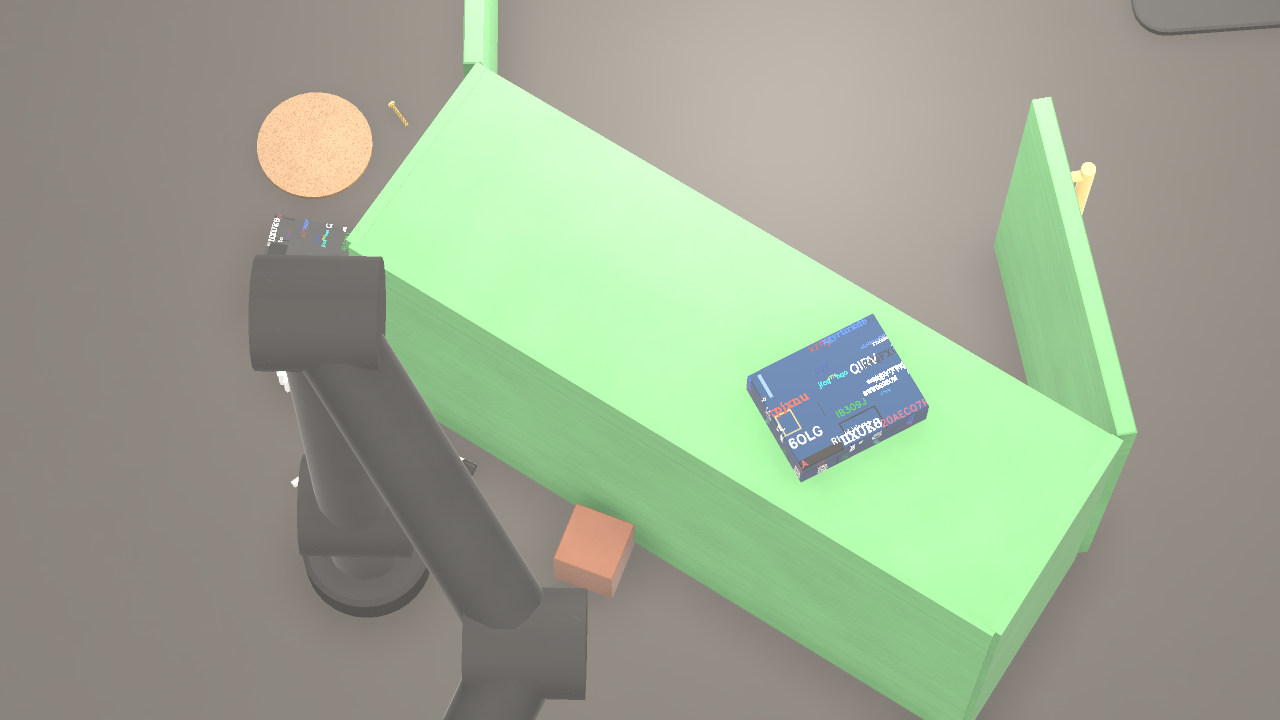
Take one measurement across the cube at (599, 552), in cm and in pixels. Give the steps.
Physical size ≈ 5.0 cm
Edge pixels: (562, 539), (626, 563)
Size in pixels = sqrt((626 - 562)^2 + (563 - 539)^2) = 68 px
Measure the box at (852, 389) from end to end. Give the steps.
Physical size ≈ 10.2 cm
Edge pixels: (771, 431), (902, 364)
Size in pixels = sqrt((902 - 771)^2 + (431 - 364)^2) = 147 px
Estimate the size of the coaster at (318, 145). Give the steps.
Physical size ≈ 9.1 cm
Edge pixels: (257, 145), (372, 145)
Size in pixels = 372 - 257 = 115 px
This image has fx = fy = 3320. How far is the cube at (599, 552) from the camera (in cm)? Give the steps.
Distance = focal length * physical size / size in pixels = 3320 * 5.0 / 68 = 244.1 cm
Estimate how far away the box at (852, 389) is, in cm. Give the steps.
Distance = focal length * physical size / size in pixels = 3320 * 10.2 / 147 = 230.4 cm
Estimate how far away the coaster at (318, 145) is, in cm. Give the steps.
Distance = focal length * physical size / size in pixels = 3320 * 9.1 / 115 = 262.7 cm
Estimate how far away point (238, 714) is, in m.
2.45
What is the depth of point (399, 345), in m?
2.43
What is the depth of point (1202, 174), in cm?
261.5
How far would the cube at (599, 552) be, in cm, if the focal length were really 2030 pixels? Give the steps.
Distance = focal length * physical size / size in pixels = 2030 * 5.0 / 68 = 149.3 cm
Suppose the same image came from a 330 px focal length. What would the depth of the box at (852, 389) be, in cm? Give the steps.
Distance = focal length * physical size / size in pixels = 330 * 10.2 / 147 = 22.9 cm
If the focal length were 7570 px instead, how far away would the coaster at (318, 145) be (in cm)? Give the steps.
Distance = focal length * physical size / size in pixels = 7570 * 9.1 / 115 = 599.0 cm
